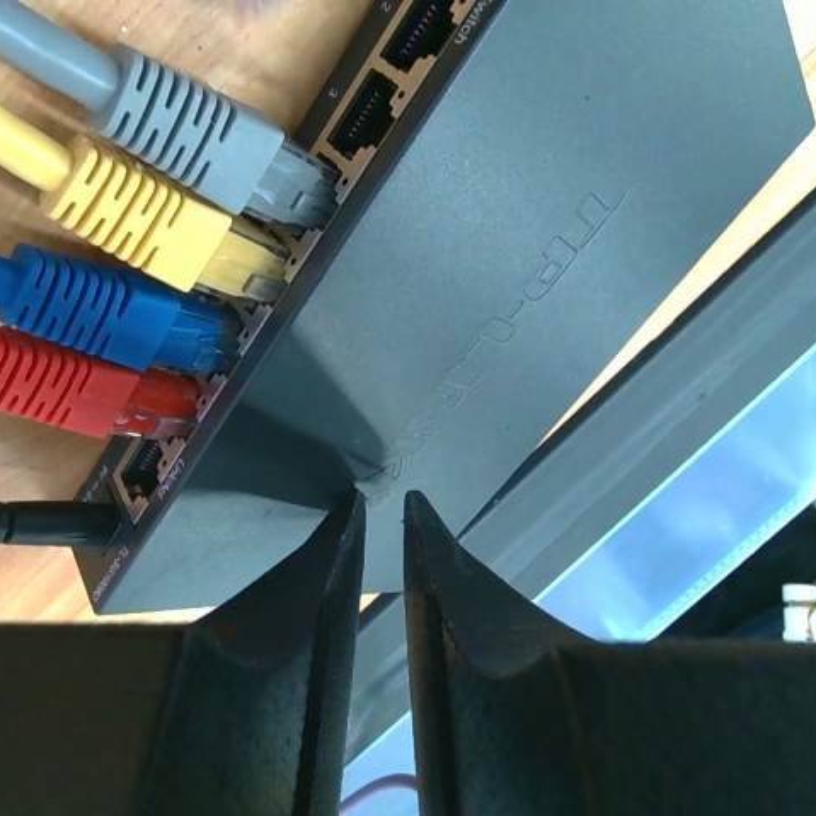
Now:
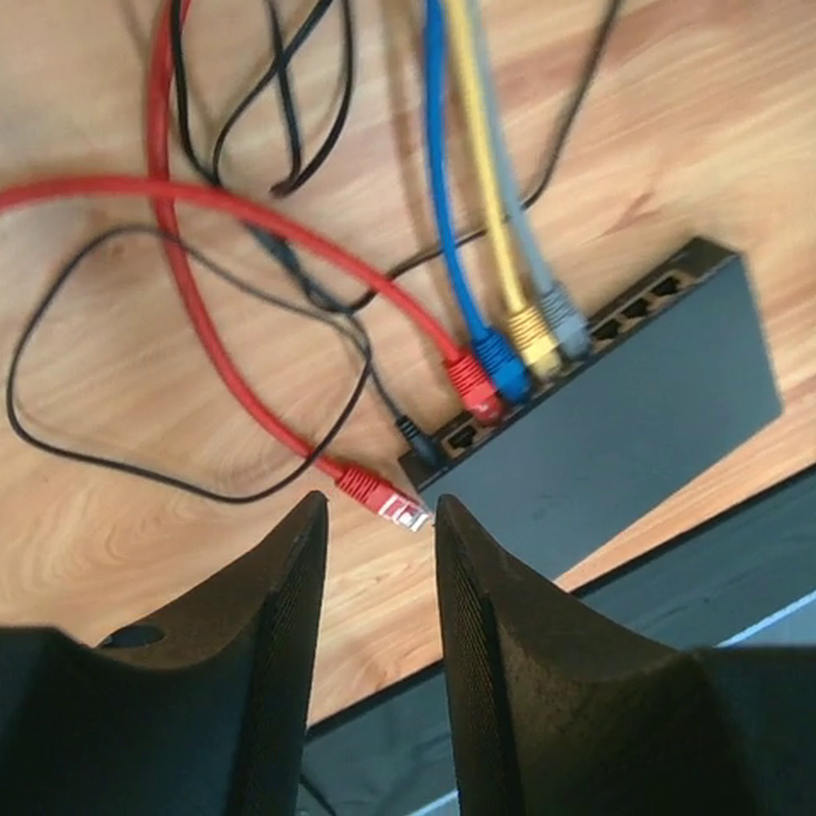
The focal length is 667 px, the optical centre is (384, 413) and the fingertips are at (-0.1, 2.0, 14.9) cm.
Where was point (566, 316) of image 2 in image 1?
[211, 136]
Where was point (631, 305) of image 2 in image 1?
[399, 32]
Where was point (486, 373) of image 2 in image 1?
[83, 357]
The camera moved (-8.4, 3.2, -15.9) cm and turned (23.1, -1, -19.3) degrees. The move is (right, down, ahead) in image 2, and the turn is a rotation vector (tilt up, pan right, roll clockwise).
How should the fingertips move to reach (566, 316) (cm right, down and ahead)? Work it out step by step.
Match in image 1: (211, 136)
Lens distortion: small
Without the rotation = (211, 136) rotated by (-23.1, 1, 19.3) degrees = (287, 380)
Shift in x = 287 - 566 = -279 px
Pixels from centre = 287 - 384 = -97 px
Depth = (focal length * move right - pixels from centre * move ahead) / shift = (667 * (-8.4) - (-97) * (-15.9)) / (-279) = (-5602.8 - 1542.3) / (-279) = -7145.1 / (-279) = 25.6 cm
Right of the camera = (x - centre x) * depth / focal length = (566 - 384) * 25.6 / 667 = 7.0 cm
Down from the camera = (y - centre y) * depth / focal length = (316 - 413) * 25.6 / 667 = -3.7 cm
Offset = (right, down, depth) - fingertips = (7.0, -3.7, 25.6) - (-0.1, 2.0, 14.9) = (7.1, -5.7, 10.7) cm
Would closing now pinch that exact spot? no
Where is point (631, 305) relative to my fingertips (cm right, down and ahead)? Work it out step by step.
Match in image 1: (399, 32)
Lens distortion: small
Without the rotation = (399, 32) rotated by (-23.1, 1, 19.3) degrees = (476, 355)
Shift in x = 476 - 631 = -155 px
Pixels from centre = 476 - 384 = 92 px
Depth = (focal length * move right - pixels from centre * move ahead) / shift = (667 * (-8.4) - 92 * (-15.9)) / (-155) = (-5602.8 - (-1462.8)) / (-155) = -4140 / (-155) = 26.7 cm
Right of the camera = (x - centre x) * depth / focal length = (631 - 384) * 26.7 / 667 = 9.9 cm
Down from the camera = (y - centre y) * depth / focal length = (305 - 413) * 26.7 / 667 = -4.3 cm
Offset = (right, down, depth) - fingertips = (9.9, -4.3, 26.7) - (-0.1, 2.0, 14.9) = (10.0, -6.3, 11.8) cm
Would closing now pinch that exact spot? no
